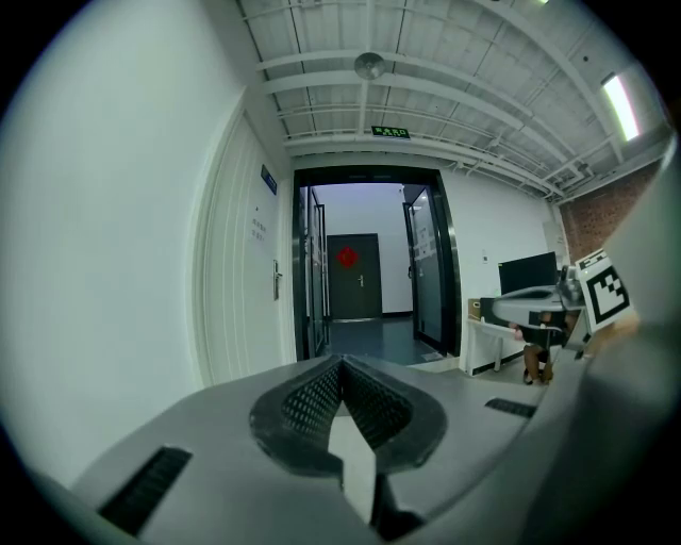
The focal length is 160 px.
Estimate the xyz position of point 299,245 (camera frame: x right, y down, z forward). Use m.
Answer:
(-0.430, -0.302, 1.727)

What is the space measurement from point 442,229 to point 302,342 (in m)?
2.09

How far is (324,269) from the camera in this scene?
8.492 ft

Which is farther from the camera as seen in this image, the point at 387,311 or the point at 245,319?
the point at 387,311

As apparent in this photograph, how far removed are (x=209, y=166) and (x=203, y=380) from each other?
33.65 inches

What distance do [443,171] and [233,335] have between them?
9.327 ft

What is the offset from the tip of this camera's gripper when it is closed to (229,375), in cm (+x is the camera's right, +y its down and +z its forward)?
(-53.4, 44.1, 49.8)

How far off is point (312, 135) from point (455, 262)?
2225 mm

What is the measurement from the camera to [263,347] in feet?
3.26

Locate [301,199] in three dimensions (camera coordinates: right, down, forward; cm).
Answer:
(-45.4, -90.1, 184.9)

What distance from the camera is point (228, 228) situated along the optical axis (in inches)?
28.40

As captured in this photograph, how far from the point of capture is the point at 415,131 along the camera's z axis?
138.9 cm

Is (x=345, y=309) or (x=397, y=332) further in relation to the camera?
(x=345, y=309)

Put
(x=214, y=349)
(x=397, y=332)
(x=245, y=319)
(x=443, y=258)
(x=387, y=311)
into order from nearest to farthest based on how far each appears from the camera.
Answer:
(x=214, y=349) → (x=245, y=319) → (x=443, y=258) → (x=397, y=332) → (x=387, y=311)

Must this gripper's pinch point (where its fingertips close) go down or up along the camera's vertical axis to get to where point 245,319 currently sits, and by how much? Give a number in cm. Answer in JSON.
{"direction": "down", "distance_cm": 21.9}

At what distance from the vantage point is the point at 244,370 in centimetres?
73.2

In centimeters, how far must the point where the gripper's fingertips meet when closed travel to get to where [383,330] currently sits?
329.5

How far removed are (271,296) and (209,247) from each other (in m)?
0.70

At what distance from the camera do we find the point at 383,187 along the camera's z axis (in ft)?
15.20

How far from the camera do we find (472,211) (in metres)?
1.71

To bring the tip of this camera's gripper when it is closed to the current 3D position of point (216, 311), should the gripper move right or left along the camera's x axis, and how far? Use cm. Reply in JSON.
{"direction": "left", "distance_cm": 55.5}

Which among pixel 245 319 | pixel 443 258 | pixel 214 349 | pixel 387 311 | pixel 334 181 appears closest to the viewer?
pixel 214 349

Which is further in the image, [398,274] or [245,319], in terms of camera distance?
[398,274]

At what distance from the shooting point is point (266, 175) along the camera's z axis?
1.12 m

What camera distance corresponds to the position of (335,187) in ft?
15.36

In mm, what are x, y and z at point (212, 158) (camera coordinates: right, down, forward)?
(-542, -493, 495)

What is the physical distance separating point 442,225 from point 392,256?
104.25 inches
